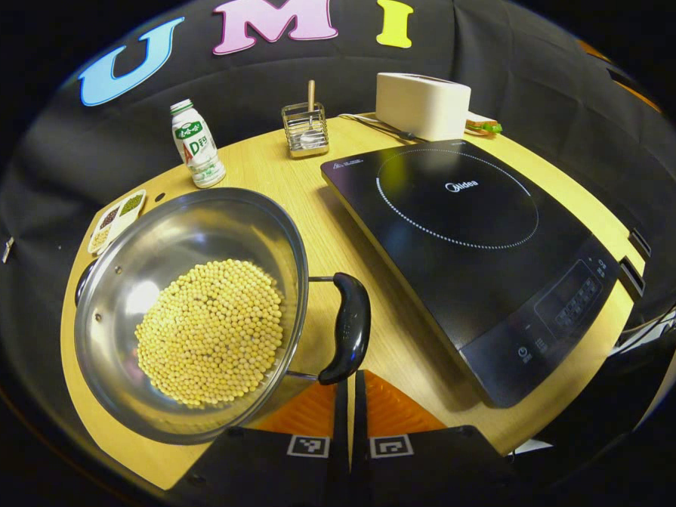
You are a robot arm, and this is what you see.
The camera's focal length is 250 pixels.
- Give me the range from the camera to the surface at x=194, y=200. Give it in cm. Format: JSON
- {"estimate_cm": 23.7}
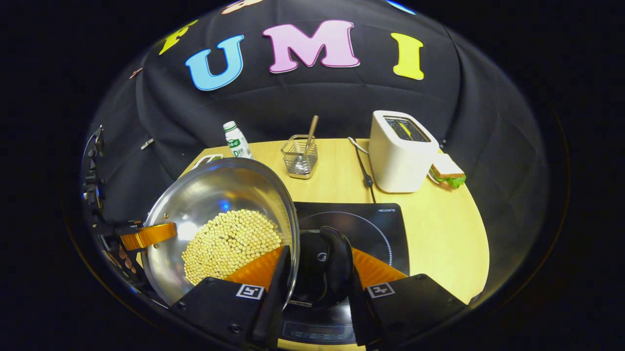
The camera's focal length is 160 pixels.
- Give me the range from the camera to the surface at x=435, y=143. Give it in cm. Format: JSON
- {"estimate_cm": 25.0}
